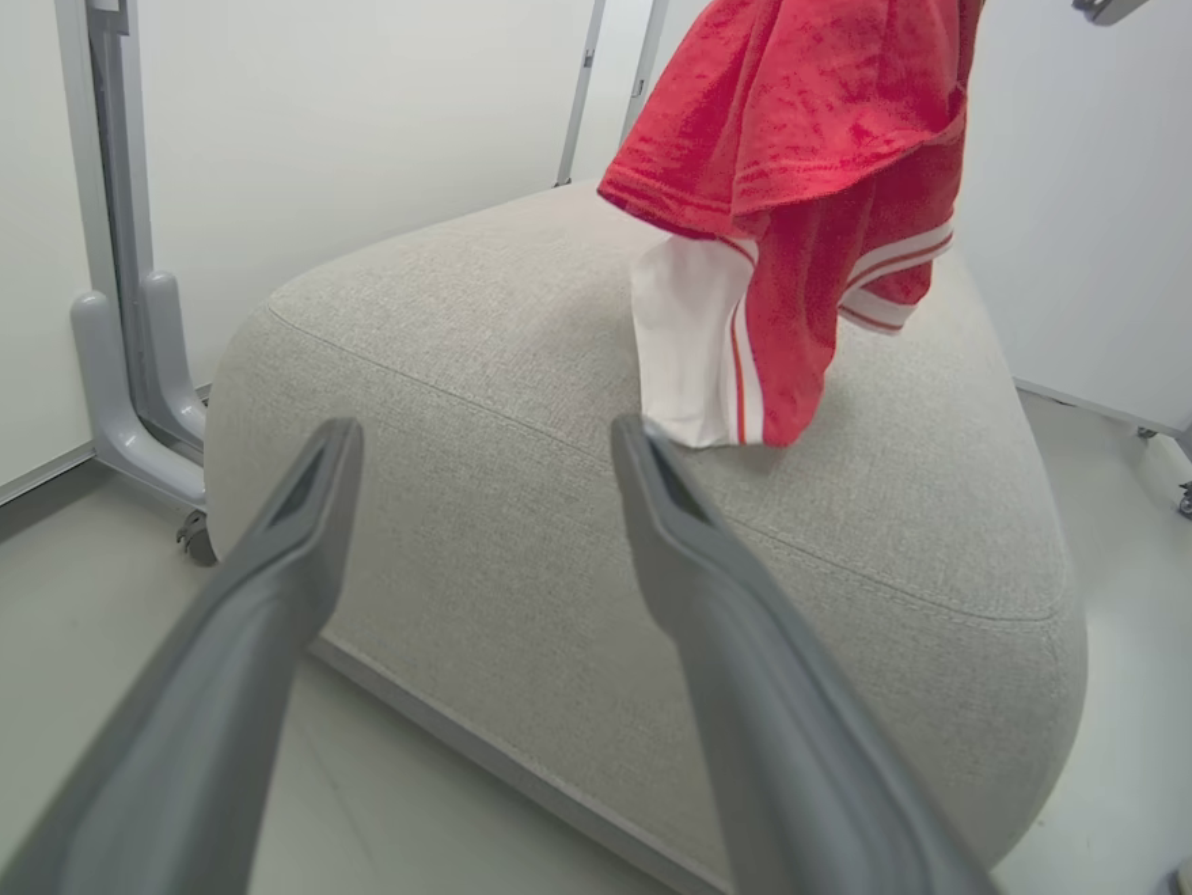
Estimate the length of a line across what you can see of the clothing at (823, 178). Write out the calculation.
Actual span: about 15.5 cm
Opposite edges: (622, 147), (953, 198)
Span in the image = sqrt((953 - 622)^2 + (198 - 147)^2) = 335 px
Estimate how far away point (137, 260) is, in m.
0.67
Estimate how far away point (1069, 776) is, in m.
0.63
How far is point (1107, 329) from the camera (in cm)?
124.2
